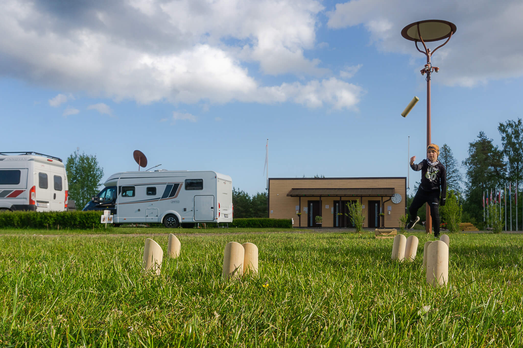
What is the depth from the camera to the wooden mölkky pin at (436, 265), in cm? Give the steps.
Edge pixels: (437, 240), (437, 284)
Real size across the view ≈ 27.9 cm
Size in the image = 284 - 240 = 44 px
Focal length ≈ 370 px
Depth = focal length * real size / size in the image = 370 * 27.9 / 44 = 234.6 cm
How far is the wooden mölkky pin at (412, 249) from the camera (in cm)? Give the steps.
Edge pixels: (413, 235), (409, 260)
Real size across the view ≈ 23.5 cm
Size in the image = sqrt((413 - 409)^2 + (260 - 235)^2) = 25 px
Depth = focal length * real size / size in the image = 370 * 23.5 / 25 = 347.8 cm
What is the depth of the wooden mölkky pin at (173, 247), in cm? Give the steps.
Edge pixels: (172, 234), (171, 257)
Real size across the view ≈ 23.0 cm
Size in the image = sqrt((172 - 171)^2 + (257 - 234)^2) = 23 px
Depth = focal length * real size / size in the image = 370 * 23.0 / 23 = 370.0 cm
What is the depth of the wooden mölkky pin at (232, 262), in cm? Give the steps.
Edge pixels: (233, 241), (231, 276)
Real size across the view ≈ 22.2 cm
Size in the image = sqrt((233 - 231)^2 + (276 - 241)^2) = 35 px
Depth = focal length * real size / size in the image = 370 * 22.2 / 35 = 234.7 cm
